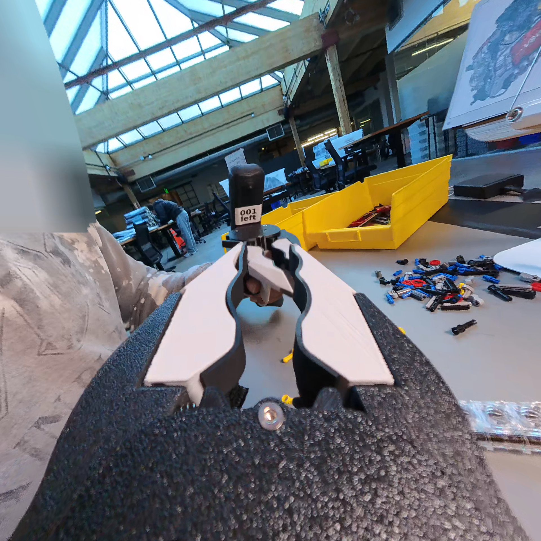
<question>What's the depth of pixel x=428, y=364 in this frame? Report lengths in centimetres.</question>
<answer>Maybe 6.8 centimetres.</answer>
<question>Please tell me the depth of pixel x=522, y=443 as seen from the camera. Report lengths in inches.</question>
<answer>Somewhere near 5.1 inches.</answer>
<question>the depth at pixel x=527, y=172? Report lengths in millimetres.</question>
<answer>It's roughly 2487 millimetres from the lens.</answer>
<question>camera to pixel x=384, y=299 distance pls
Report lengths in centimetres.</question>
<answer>Looks like 29.9 centimetres.</answer>
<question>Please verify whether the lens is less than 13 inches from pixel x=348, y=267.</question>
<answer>No.</answer>
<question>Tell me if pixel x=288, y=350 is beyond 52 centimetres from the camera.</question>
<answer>No.</answer>
